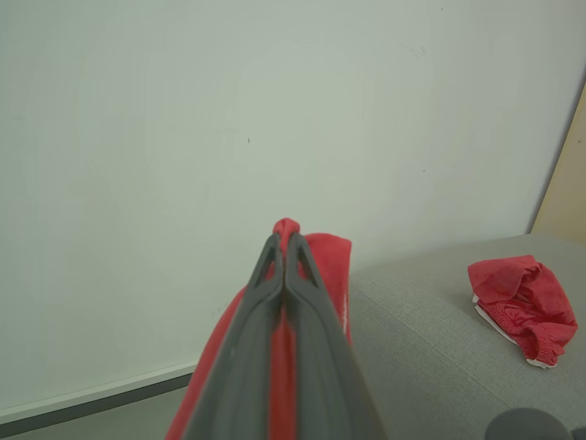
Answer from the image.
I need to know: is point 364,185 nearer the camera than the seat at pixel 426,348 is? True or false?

false

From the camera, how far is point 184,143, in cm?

54.7

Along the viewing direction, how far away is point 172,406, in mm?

640

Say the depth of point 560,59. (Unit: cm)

105.2

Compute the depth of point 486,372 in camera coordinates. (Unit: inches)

17.5

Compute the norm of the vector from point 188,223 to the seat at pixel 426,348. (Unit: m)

0.502

